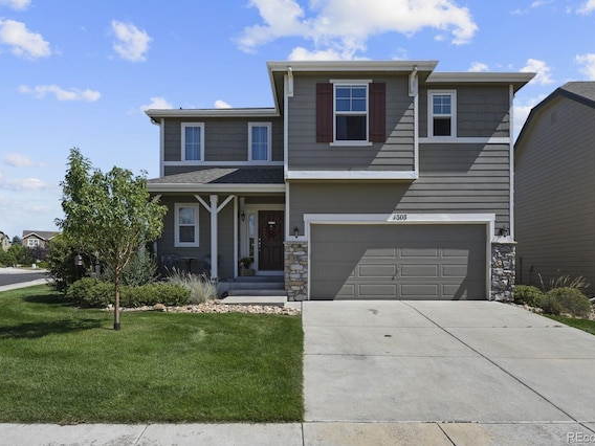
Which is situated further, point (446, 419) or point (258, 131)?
point (258, 131)

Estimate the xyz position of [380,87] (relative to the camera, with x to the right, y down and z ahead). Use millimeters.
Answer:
(2168, -3531, 11552)

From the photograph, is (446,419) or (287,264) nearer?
(446,419)

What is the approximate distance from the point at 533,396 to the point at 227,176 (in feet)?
33.0

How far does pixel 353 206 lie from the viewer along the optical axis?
11899 millimetres

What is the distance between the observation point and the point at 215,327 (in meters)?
8.35

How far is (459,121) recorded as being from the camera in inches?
478

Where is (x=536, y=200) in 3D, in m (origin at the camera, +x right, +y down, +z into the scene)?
(9.13, -0.86, 16.91)

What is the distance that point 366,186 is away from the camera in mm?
11898

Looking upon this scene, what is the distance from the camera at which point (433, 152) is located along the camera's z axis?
39.6 ft

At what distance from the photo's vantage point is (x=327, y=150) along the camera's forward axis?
38.1 feet

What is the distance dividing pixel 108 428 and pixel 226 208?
31.9 feet

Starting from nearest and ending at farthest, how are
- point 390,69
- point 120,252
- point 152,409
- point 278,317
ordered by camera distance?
point 152,409
point 120,252
point 278,317
point 390,69

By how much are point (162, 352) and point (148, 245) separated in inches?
285

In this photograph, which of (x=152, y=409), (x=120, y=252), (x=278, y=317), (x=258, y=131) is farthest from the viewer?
(x=258, y=131)

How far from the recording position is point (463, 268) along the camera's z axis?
12.0m

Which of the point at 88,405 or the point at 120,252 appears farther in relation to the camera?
the point at 120,252

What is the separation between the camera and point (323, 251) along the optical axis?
12.0 meters

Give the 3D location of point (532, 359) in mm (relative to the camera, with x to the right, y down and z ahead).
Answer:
(3569, 2074, 6725)

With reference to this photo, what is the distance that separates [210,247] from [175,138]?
3905 millimetres

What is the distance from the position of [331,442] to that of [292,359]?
2.36 m

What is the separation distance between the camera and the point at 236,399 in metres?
4.83

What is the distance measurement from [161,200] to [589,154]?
43.4 feet
